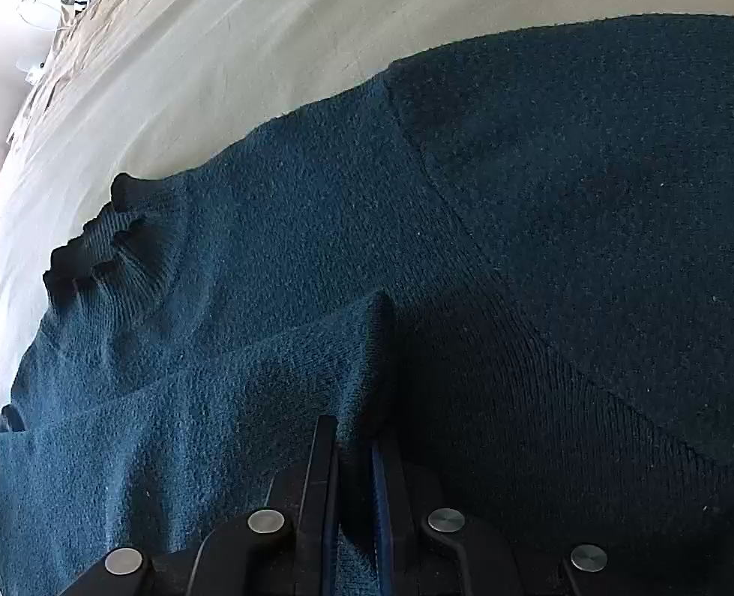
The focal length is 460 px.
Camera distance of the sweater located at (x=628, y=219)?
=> 10.0 centimeters
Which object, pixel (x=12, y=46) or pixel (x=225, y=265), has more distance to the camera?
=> Pixel (x=12, y=46)
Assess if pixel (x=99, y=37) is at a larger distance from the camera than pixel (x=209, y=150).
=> Yep
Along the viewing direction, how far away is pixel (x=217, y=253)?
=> 18.1 centimeters
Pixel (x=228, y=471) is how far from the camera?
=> 14.3 centimeters
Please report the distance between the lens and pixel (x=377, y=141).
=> 14.9 centimeters
